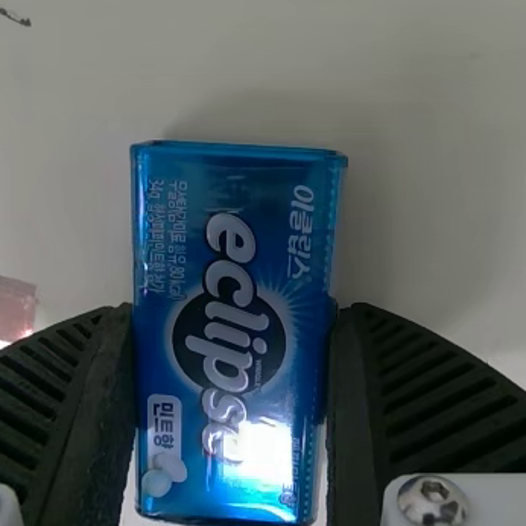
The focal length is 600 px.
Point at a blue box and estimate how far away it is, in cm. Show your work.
Location: (233, 219)
Opposite edges: (132, 330), (327, 340)
Size in pixels = sqrt((327 - 132)^2 + (340 - 330)^2) = 195 px
True size ≈ 3.5 cm
Depth = focal length * true size / size in pixels = 600 * 3.5 / 195 = 10.8 cm
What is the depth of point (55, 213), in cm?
13.3
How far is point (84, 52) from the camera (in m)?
0.122
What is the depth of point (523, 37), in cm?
11.7
